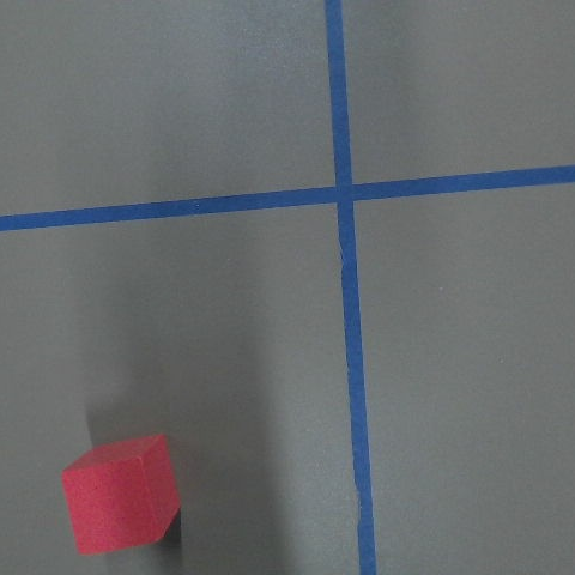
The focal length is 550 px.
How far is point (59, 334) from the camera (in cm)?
37.4
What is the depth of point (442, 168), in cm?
33.8
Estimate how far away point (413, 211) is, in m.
0.341
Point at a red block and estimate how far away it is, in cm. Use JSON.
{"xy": [122, 496], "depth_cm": 31.4}
